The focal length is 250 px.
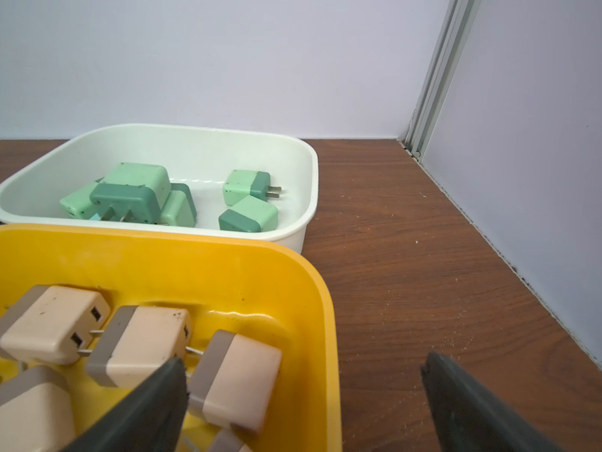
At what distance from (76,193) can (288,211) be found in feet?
0.682

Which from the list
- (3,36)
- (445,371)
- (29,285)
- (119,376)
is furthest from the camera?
(3,36)

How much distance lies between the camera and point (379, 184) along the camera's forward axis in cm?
38.7

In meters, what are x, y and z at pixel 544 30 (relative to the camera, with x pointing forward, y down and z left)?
(0.266, -0.189, -0.252)

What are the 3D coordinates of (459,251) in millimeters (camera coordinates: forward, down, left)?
(287, 27, -177)

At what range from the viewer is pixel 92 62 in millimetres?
366

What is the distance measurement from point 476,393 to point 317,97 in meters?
0.445

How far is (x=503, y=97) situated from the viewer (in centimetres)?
31.2

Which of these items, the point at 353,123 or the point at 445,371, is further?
the point at 353,123

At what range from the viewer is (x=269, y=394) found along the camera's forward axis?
14.1 cm

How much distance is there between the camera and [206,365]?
0.149m

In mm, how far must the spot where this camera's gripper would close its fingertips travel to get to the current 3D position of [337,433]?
28

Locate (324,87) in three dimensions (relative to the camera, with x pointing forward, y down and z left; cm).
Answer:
(43.1, -21.8, -4.1)

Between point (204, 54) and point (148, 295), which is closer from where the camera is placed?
point (148, 295)

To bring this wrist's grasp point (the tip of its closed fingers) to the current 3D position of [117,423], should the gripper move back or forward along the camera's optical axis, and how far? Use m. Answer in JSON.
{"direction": "back", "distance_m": 0.031}

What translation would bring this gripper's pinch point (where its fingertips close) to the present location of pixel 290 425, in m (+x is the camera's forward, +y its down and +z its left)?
(0.053, 0.058, 0.006)

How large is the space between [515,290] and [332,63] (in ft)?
1.244

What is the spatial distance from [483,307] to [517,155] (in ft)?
0.580

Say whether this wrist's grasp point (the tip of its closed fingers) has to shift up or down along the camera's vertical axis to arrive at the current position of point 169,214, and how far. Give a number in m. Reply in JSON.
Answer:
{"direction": "up", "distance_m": 0.061}

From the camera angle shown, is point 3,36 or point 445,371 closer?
point 445,371

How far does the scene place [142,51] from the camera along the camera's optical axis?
36.8 cm

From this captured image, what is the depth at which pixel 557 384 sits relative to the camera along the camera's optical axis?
0.609 ft

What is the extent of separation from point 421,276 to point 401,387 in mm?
111

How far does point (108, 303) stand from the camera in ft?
0.642

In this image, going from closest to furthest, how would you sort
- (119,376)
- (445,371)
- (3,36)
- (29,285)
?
1. (445,371)
2. (119,376)
3. (29,285)
4. (3,36)

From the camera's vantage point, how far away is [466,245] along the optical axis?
295 millimetres

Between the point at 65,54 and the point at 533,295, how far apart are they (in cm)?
64.0
